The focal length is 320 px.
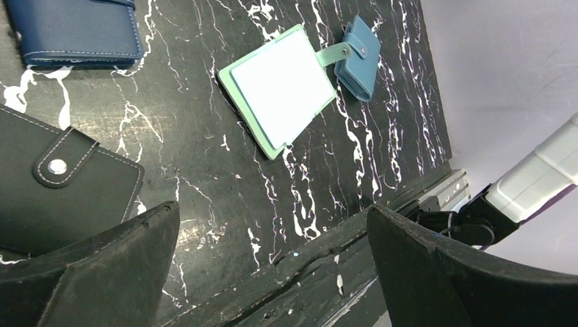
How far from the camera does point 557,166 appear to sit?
15.28 inches

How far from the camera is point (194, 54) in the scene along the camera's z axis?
0.965ft

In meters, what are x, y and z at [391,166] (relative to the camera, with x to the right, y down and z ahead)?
(0.168, 0.005, 0.530)

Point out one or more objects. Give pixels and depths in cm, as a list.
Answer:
- black snap wallet (45, 183): 18.4 cm

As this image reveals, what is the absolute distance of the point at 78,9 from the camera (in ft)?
0.695

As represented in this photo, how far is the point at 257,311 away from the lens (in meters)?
0.312

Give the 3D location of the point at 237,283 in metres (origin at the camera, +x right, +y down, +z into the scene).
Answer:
(-0.049, 0.114, 0.298)

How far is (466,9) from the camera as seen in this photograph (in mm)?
682

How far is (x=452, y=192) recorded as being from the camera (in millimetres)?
699

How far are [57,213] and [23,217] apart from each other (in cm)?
1.7

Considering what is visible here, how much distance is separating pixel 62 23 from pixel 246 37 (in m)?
0.178

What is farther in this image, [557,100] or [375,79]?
[557,100]

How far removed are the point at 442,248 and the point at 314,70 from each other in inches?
13.58

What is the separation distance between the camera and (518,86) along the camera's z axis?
2.133 ft

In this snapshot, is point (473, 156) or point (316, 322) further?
point (473, 156)

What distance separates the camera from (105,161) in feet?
0.700

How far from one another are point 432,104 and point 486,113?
0.402 feet

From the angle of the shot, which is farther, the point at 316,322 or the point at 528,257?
the point at 528,257
